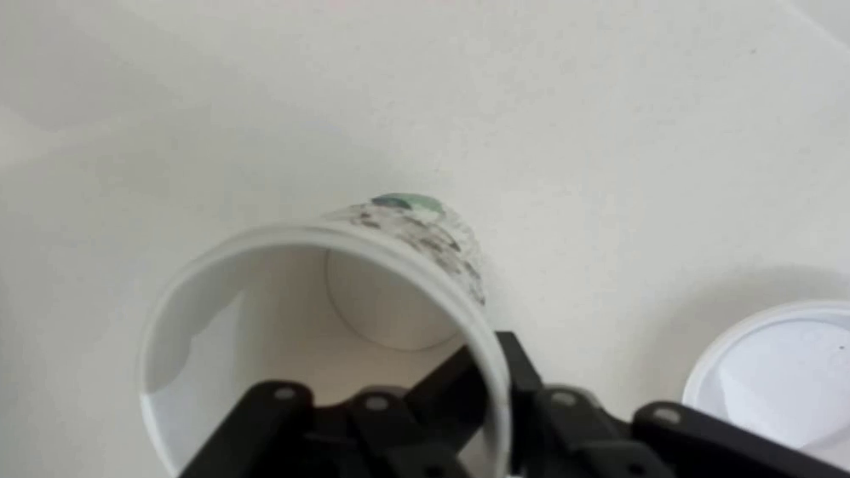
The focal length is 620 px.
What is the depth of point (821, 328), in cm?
26.0
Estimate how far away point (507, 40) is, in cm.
23.9
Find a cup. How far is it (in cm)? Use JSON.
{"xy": [347, 309], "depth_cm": 26.8}
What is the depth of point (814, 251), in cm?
24.8
